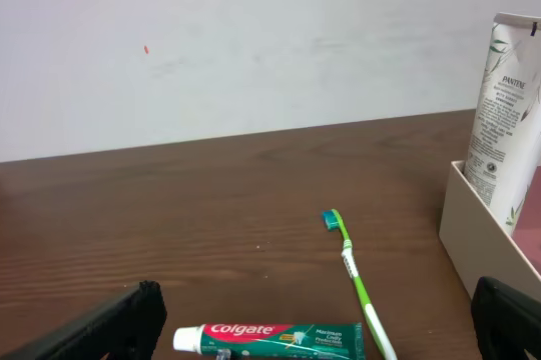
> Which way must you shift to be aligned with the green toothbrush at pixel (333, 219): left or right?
Hmm, right.
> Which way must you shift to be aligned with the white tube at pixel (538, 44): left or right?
Hmm, right.
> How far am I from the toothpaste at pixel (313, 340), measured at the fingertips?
Approximately 17.1 cm.
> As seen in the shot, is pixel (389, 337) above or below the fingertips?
Pixel (389, 337) appears below the fingertips in the shot.
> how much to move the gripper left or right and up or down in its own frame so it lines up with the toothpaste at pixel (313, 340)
In the gripper's own frame, pointing the fingers straight at the toothpaste at pixel (313, 340) calls for a shift of 0.3 cm to the right and 14.2 cm down.
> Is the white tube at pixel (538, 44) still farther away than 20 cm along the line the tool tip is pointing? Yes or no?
No.
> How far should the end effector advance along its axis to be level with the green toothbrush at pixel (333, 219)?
About 24.6 cm.
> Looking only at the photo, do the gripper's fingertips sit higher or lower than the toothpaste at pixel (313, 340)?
The gripper's fingertips are higher in the photo.
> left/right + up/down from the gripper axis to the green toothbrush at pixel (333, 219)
Move the gripper 2.6 cm to the right and 13.3 cm down.
